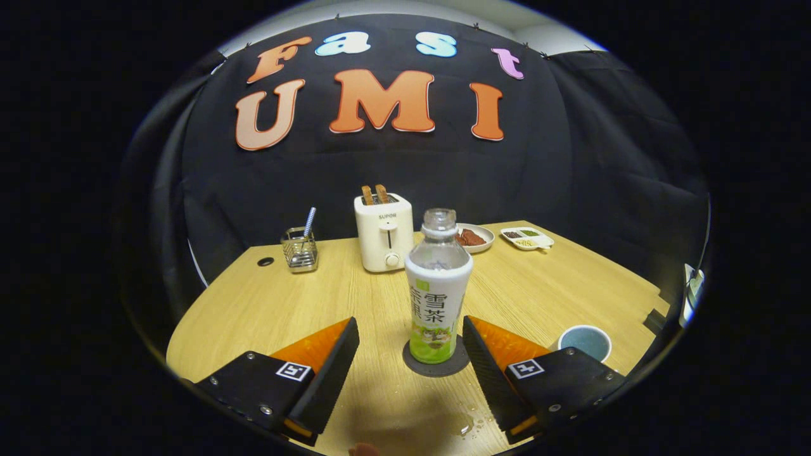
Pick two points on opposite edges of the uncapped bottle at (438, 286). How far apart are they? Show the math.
Actual span ≈ 4.7 cm
Edge pixels: (409, 286), (466, 286)
Span in pixels = 466 - 409 = 57 px
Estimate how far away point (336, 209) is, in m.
0.67
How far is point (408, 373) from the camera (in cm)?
21.5
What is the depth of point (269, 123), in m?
0.48
